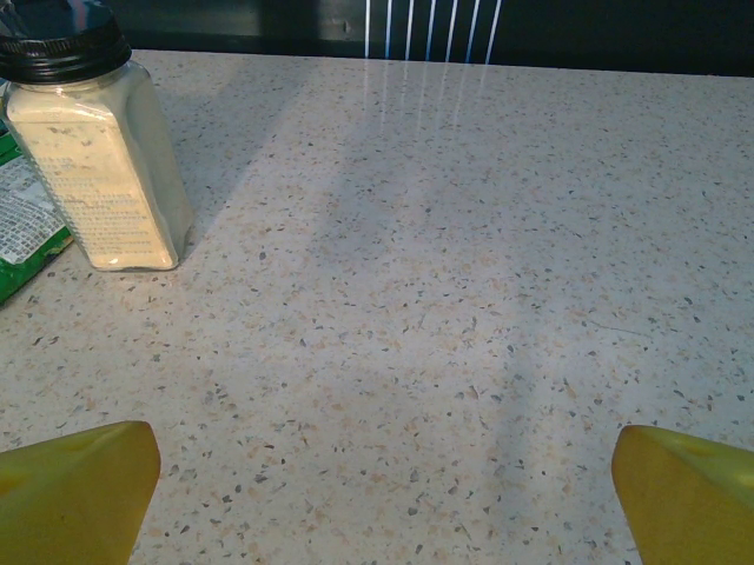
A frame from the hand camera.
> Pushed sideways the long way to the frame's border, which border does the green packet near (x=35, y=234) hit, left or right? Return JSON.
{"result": "right"}
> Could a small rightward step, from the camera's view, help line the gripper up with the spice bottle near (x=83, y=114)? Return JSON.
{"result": "no"}
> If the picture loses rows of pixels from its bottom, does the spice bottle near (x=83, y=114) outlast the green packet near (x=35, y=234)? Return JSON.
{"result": "yes"}
